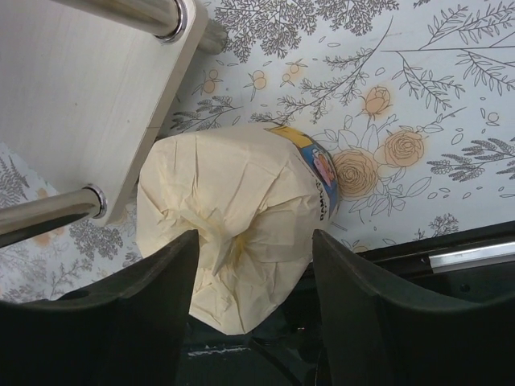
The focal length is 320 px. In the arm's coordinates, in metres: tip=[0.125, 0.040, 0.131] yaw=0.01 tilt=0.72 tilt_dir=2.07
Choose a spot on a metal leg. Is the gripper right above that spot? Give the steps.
Metal leg: pixel (27, 220)
Spot straight below the gripper: (261, 231)
Error right in the image ≈ -0.165 m
Error up in the image ≈ -0.011 m, after correcting for the viewing angle (in raw pixels, the point is above the landing spot)
Image right, in the arm's axes = (cos(yaw), sin(yaw)) = (cos(0.01), sin(0.01)) = (1.000, 0.010)
Image up, in the arm's axes = (-sin(yaw), cos(yaw)) = (-0.010, 1.000)
Move = error right * image right + error up * image up = -0.165 * (1.000, 0.010) + (-0.011) * (-0.010, 1.000) = (-0.165, -0.013) m
Target = tip + move = (0.125, 0.040) + (-0.165, -0.013) = (-0.040, 0.027) m
Length of the move = sqrt((-0.165)^2 + (-0.013)^2) = 0.166 m
Lined up (within 0.02 m)? 0.166 >= 0.02, so no
